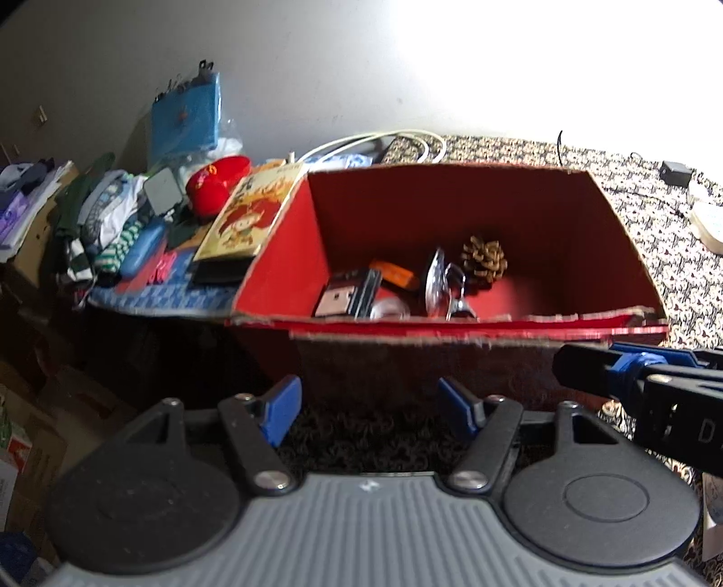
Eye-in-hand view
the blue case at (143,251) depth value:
50.5 cm.
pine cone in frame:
Yes.
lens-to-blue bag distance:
59.4 cm.
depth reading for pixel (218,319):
40.6 cm.
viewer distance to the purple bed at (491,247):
No purple bed in this image.
